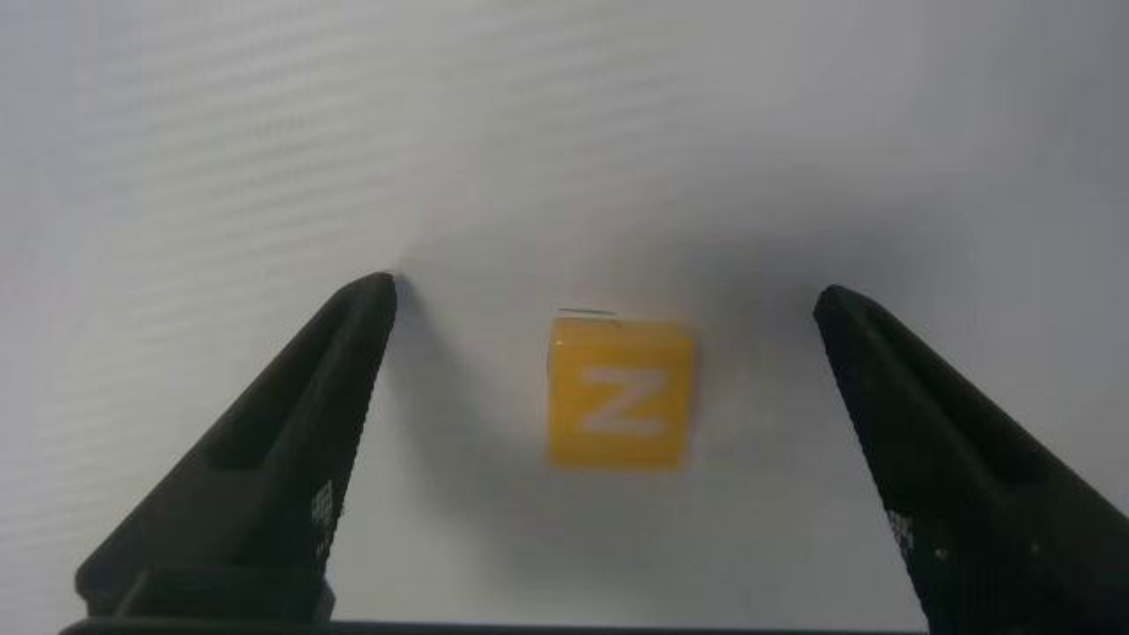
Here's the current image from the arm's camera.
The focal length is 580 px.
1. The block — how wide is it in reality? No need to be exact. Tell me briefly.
Approximately 0.03 meters.
